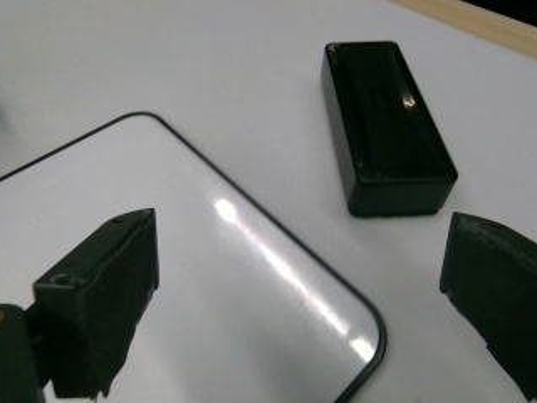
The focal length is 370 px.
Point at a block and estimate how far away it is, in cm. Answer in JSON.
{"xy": [385, 118], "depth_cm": 19.5}
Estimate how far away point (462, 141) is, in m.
0.22
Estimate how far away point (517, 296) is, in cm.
7.2
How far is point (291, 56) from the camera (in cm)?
28.2
